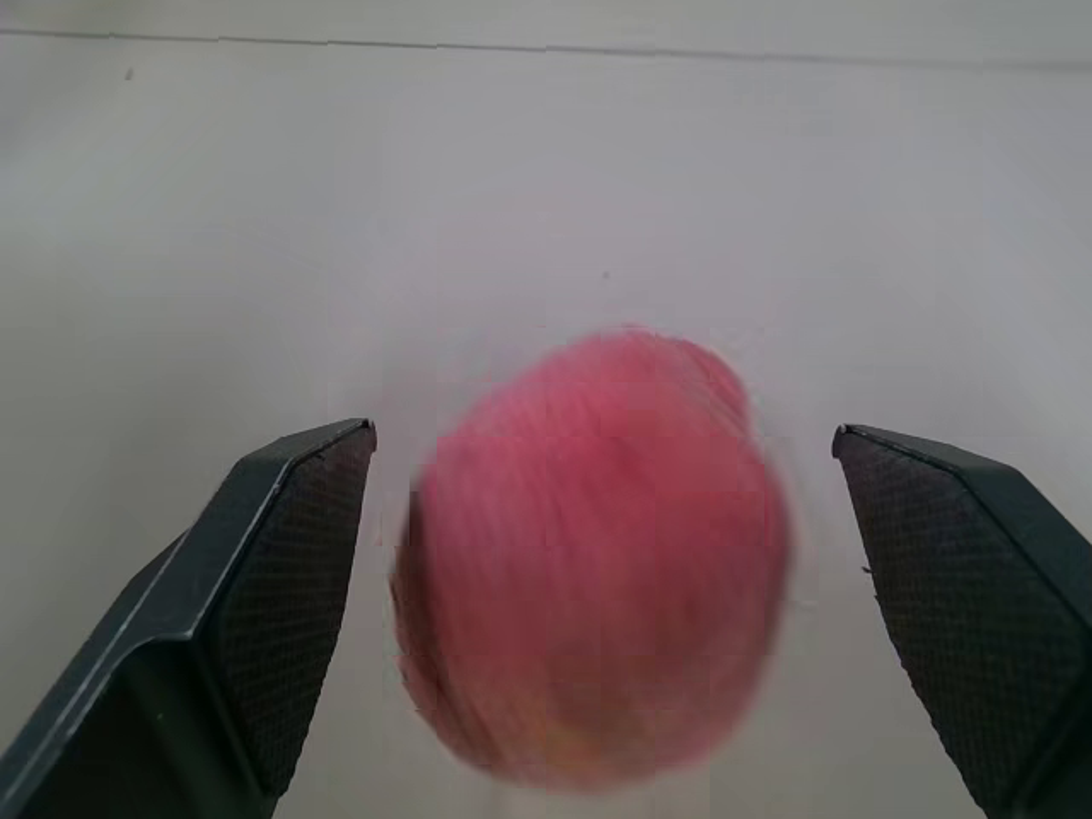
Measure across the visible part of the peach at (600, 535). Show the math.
True span ~ 6.2 cm
Edges: (538, 785), (651, 333)
Span in the image = sqrt((651 - 538)**2 + (785 - 333)**2) = 466 px
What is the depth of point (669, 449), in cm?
8.3
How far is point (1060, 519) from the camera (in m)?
0.07
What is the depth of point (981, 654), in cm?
6.7
